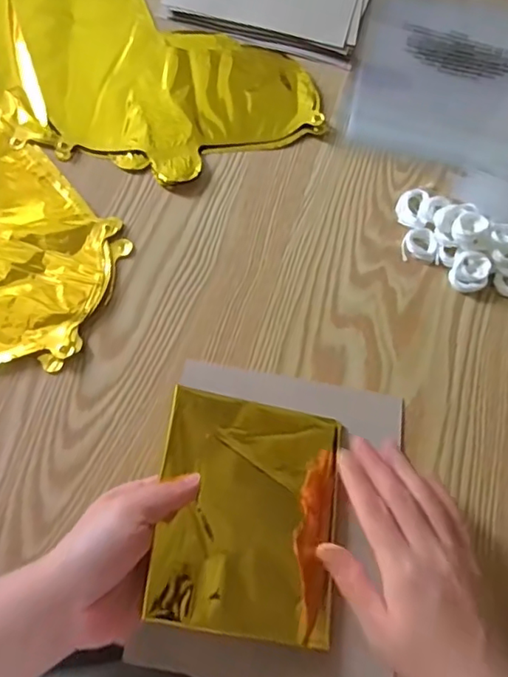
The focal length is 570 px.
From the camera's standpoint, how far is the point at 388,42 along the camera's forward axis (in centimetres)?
56.0

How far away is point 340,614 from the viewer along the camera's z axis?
392 millimetres

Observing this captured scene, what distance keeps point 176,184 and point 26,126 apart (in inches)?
6.08

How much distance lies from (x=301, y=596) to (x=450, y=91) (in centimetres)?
46.8

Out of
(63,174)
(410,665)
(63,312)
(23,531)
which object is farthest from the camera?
(63,174)

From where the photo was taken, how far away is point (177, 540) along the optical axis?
0.365 metres

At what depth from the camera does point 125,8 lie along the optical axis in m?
0.550

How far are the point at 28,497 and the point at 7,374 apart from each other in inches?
3.53

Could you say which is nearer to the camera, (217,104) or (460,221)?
(460,221)

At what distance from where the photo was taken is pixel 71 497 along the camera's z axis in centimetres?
40.5

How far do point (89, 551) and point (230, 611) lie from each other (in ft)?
0.313

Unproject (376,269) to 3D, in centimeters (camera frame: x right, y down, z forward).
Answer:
(10.2, -5.9, 47.7)

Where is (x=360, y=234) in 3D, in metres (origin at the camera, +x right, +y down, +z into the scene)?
(0.092, -0.091, 0.487)

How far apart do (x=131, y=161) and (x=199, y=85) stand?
10.9cm

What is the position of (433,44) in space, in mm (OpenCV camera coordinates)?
(189, -308, 567)

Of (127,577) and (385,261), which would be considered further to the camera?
(385,261)

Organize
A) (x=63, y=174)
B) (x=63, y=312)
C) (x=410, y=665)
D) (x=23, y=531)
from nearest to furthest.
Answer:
(x=410, y=665) → (x=23, y=531) → (x=63, y=312) → (x=63, y=174)

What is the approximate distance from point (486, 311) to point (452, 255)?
52 mm

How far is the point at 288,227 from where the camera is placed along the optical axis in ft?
1.581

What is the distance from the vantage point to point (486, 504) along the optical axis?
16.82 inches

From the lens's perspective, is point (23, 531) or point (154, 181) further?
point (154, 181)

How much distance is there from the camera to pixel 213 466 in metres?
0.390

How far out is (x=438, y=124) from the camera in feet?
1.748
